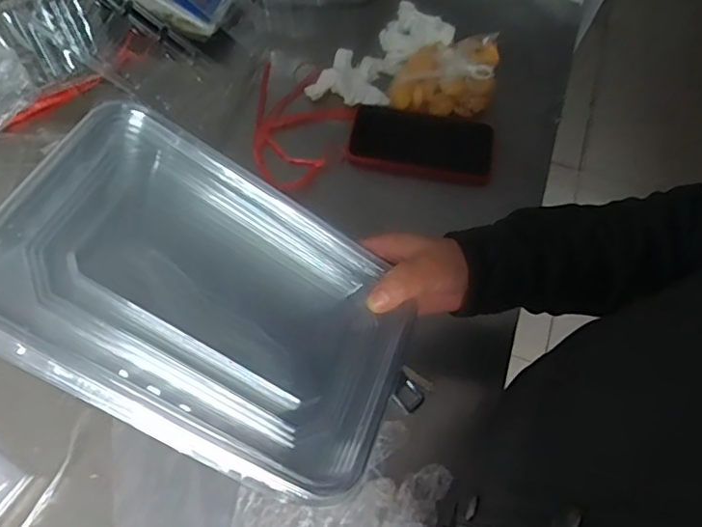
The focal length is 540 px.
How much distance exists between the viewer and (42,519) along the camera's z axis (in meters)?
0.460

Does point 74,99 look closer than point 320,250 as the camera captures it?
No

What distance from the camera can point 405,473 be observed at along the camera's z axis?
0.479 metres

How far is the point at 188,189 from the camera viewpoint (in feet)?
1.088

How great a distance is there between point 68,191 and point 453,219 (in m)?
0.414

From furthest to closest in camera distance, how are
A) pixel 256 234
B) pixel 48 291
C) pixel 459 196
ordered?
1. pixel 459 196
2. pixel 256 234
3. pixel 48 291

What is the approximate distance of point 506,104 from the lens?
2.037 ft

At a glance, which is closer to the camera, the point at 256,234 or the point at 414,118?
the point at 256,234

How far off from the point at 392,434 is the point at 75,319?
310mm

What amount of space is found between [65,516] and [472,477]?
0.355 meters

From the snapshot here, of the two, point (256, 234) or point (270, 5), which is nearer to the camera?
point (256, 234)

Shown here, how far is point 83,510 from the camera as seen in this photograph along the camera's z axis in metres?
0.462

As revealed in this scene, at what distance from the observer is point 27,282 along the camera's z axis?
0.875 ft

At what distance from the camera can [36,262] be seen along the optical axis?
0.271m

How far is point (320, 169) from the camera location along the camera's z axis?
602 mm

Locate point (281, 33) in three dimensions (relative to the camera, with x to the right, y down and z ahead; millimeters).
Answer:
(-85, -281, 658)

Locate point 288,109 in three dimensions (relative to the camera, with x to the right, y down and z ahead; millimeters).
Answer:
(-75, -185, 650)

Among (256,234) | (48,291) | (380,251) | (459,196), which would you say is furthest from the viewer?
(459,196)

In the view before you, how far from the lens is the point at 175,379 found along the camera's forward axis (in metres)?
0.286

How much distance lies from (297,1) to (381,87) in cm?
14.5

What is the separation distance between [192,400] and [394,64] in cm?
49.7

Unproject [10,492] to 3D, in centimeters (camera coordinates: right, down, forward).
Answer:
(-29.5, 19.8, 45.9)
